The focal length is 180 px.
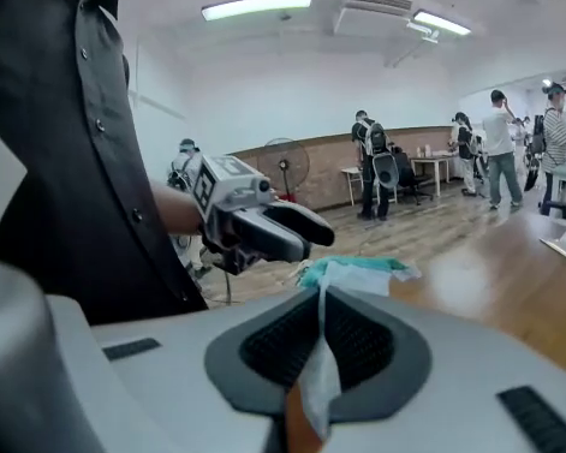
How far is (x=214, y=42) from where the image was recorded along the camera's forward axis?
1957mm

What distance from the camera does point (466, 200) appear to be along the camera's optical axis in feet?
6.540

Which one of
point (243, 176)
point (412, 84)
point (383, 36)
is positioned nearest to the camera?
point (243, 176)

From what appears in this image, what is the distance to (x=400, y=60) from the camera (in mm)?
1992

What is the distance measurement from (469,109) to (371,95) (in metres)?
2.525

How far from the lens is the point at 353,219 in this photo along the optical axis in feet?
8.789

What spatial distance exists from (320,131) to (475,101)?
3.644 metres

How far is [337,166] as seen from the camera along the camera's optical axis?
311.5 cm

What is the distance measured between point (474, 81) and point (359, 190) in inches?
139.57

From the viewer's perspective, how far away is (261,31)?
1.875 meters

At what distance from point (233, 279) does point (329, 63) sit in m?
3.681

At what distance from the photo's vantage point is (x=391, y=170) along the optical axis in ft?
6.112

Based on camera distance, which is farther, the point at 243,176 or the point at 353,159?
the point at 353,159

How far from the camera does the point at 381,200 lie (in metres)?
2.290

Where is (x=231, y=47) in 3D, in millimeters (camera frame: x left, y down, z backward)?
(1027, -2847, -2130)

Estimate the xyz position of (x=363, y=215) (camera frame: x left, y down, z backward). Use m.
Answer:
(-1.266, -0.148, -2.666)

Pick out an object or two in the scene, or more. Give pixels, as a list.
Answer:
- fabric (320,374)

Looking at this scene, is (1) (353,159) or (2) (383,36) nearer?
(2) (383,36)
